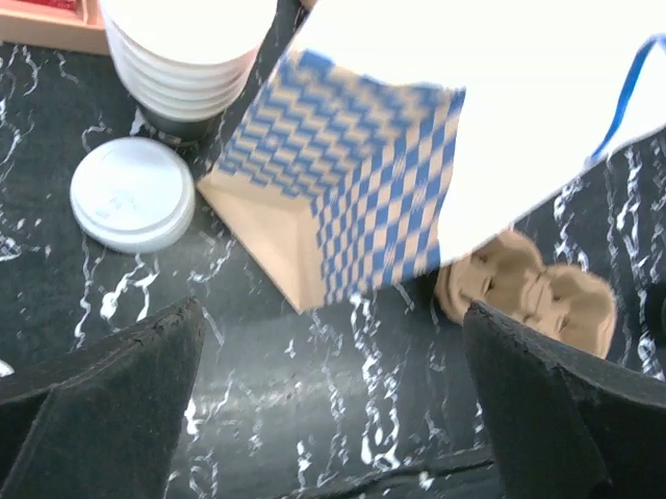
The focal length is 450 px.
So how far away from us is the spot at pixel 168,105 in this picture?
28 centimetres
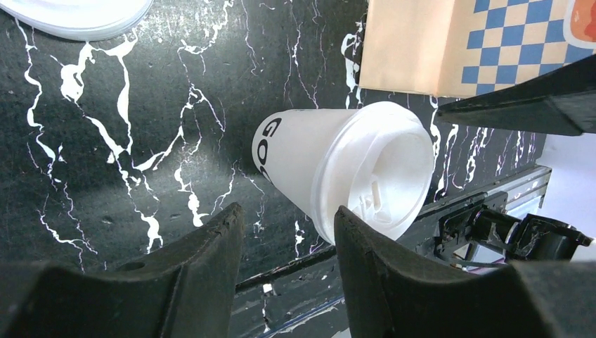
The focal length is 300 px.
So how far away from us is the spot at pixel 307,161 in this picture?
17 centimetres
